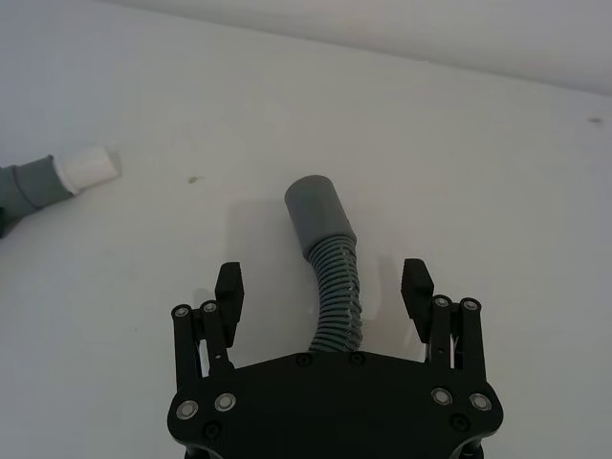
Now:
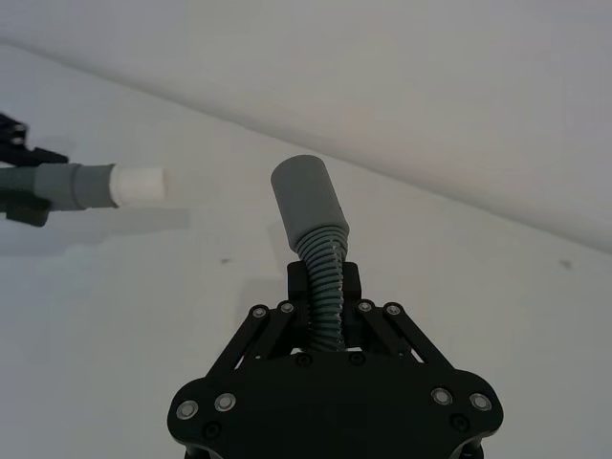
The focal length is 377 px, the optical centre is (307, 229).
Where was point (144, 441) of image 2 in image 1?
[128, 408]
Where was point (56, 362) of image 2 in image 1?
[0, 338]
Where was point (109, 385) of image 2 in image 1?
[72, 353]
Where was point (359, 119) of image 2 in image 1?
out of view
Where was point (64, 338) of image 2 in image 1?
[3, 309]
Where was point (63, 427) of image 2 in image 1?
[25, 411]
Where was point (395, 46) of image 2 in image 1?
out of view
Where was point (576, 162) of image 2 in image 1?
out of view
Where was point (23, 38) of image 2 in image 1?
out of view
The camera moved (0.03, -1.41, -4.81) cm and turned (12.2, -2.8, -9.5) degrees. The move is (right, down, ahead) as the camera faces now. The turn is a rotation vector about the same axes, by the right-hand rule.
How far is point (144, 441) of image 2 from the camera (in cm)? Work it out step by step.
Same point in image 1: (128, 408)
Lens distortion: small
Without the rotation = (128, 408) rotated by (-12.2, 2.8, 9.5) degrees = (93, 476)
Parallax in x = 93 - 144 = -51 px
Pixels from centre = 93 - 307 = -214 px
Depth = (focal length · move right - pixels from centre · move ahead) / parallax = (377 · 0.03 - (-214) · (-4.81)) / (-51) = (11.31 - 1029.34) / (-51) = -1018.03 / (-51) = 20.0 cm
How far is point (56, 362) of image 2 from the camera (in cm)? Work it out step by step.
Same point in image 1: (0, 338)
Lens distortion: small
Without the rotation = (0, 338) rotated by (-12.2, 2.8, 9.5) degrees = (-12, 370)
Parallax in x = -12 - 56 = -68 px
Pixels from centre = -12 - 307 = -319 px
Depth = (focal length · move right - pixels from centre · move ahead) / parallax = (377 · 0.03 - (-319) · (-4.81)) / (-68) = (11.31 - 1534.39) / (-68) = -1523.08 / (-68) = 22.4 cm
